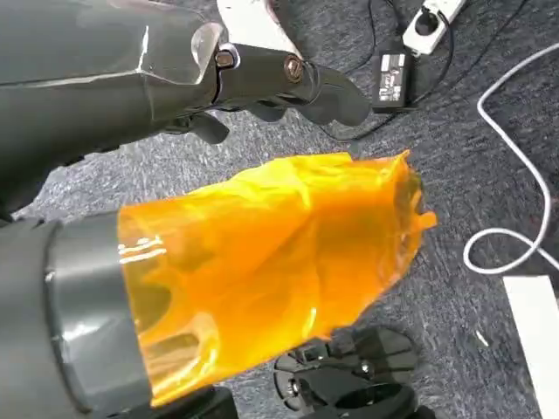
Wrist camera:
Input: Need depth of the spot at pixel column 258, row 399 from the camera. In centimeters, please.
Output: 68.2 cm
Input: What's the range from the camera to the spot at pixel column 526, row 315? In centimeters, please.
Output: 51.1 cm
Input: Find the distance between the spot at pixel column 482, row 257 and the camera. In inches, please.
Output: 23.1 in
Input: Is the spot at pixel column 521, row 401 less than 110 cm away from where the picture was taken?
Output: yes
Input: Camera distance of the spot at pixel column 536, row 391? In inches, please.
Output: 20.8 in
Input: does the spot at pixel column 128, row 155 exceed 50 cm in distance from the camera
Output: yes
